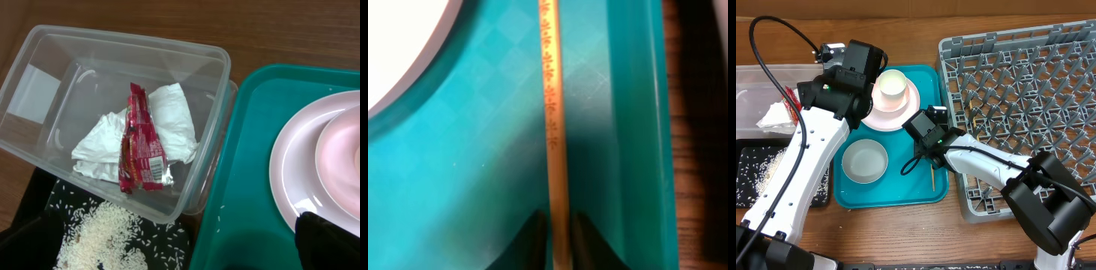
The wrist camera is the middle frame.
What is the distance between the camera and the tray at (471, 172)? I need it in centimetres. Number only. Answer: 10.3
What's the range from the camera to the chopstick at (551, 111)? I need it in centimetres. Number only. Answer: 9.5
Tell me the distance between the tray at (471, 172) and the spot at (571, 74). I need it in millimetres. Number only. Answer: 58
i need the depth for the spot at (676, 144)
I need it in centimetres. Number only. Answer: 9.3
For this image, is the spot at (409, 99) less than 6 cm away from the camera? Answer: No.
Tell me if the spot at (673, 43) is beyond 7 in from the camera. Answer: No.
